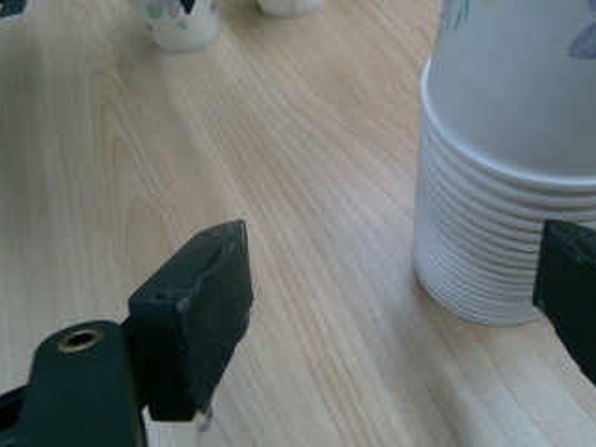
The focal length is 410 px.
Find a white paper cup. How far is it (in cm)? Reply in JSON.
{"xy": [181, 32], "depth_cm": 29.7}
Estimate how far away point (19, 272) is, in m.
0.209
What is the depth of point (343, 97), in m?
0.264
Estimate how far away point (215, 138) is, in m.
0.253
